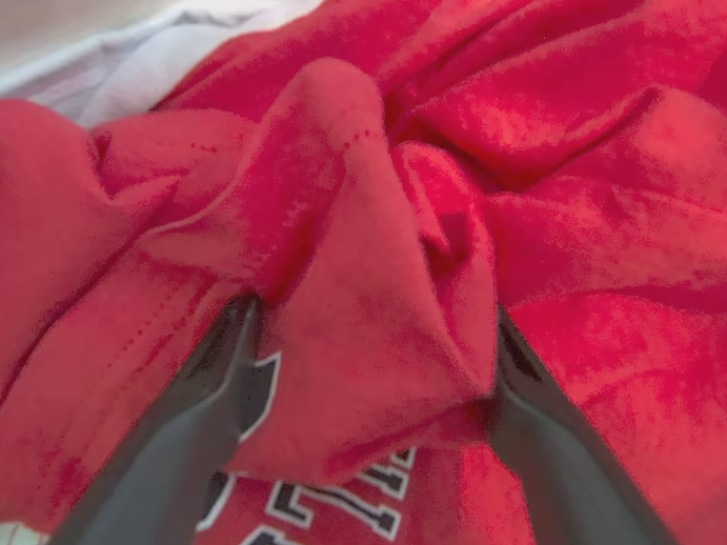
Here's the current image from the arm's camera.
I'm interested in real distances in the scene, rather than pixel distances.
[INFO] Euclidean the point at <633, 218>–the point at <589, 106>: 2.4 centimetres
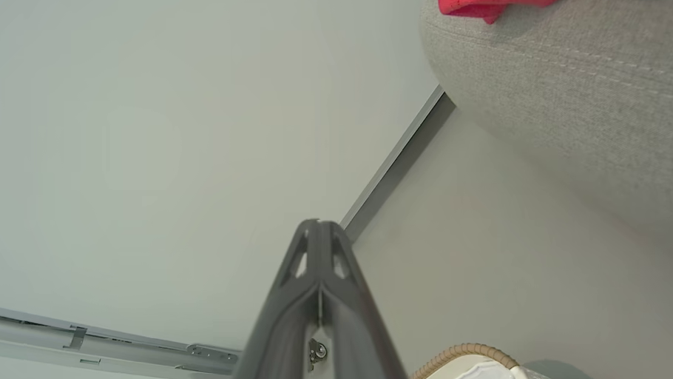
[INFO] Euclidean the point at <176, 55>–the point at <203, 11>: 7.7 centimetres
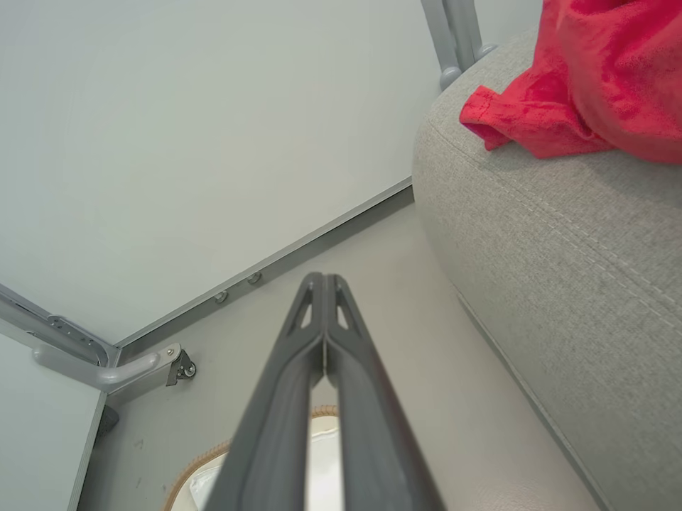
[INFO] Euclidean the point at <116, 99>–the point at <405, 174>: 52.8 centimetres
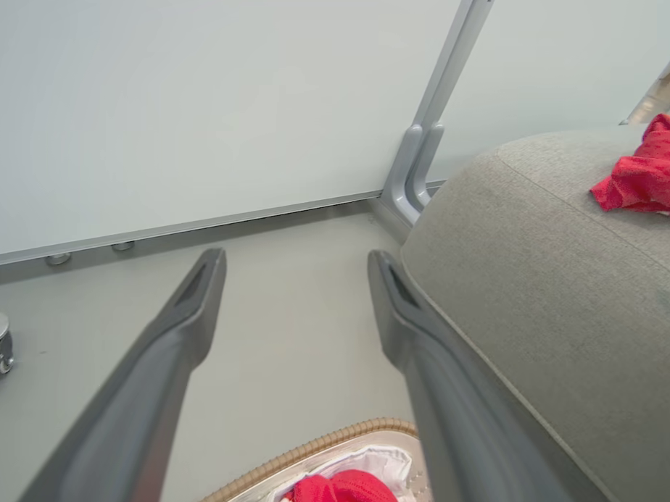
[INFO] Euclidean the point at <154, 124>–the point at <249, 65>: 15.1 centimetres
